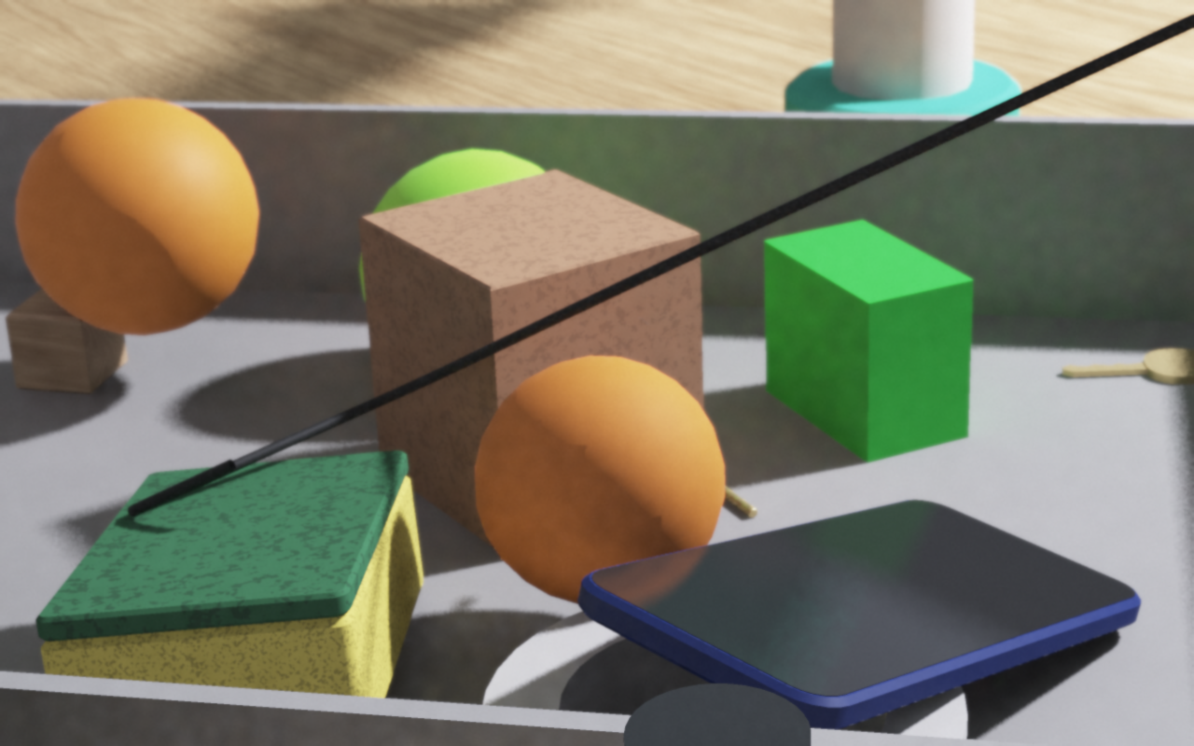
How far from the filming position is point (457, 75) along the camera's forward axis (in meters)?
1.11

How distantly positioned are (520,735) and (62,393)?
381 millimetres

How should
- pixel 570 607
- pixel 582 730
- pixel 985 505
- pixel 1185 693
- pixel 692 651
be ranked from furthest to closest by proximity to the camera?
pixel 985 505
pixel 570 607
pixel 1185 693
pixel 692 651
pixel 582 730

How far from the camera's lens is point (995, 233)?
772 mm

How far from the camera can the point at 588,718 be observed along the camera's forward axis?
0.42m

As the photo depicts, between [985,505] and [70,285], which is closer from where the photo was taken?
[985,505]

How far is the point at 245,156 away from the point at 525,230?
21.2 centimetres

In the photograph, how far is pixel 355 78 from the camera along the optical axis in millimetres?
1116

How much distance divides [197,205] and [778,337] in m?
0.19

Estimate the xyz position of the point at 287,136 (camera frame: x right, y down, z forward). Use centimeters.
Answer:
(-11.4, -8.7, 80.9)

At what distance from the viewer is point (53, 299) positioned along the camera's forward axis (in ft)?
2.39

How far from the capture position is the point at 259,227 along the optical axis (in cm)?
82.6

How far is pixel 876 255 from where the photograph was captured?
2.277ft

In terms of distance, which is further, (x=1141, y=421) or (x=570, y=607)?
(x=1141, y=421)

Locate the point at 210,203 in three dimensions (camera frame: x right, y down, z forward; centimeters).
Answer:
(-12.4, -5.4, 70.8)

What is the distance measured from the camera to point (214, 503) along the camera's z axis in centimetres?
56.9

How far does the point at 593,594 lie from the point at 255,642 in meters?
0.08
